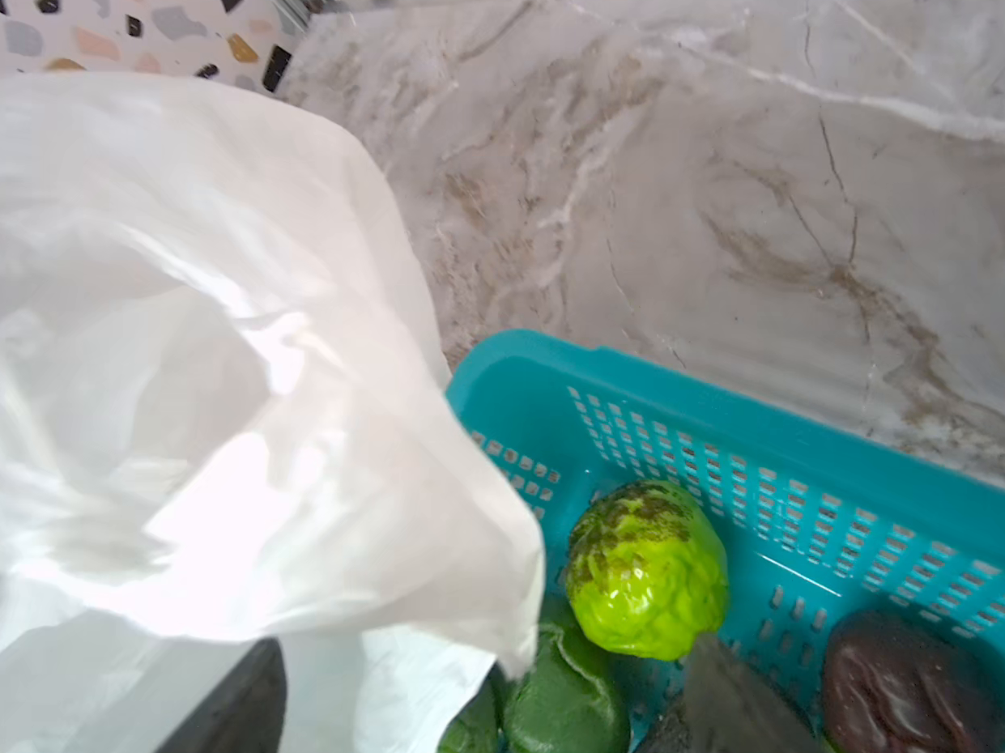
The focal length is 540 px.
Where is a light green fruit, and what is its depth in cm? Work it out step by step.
Location: (646, 581)
Endpoints: (575, 613), (718, 536)
Size in pixels = √((718 - 575)² + (613 - 536)²) = 162 px
Actual size ≈ 7.0 cm
Distance from the camera = focal length · actual size / size in pixels = 540 · 7.0 / 162 = 23.3 cm
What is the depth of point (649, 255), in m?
0.35
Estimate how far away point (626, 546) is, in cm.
23.2
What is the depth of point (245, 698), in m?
0.08
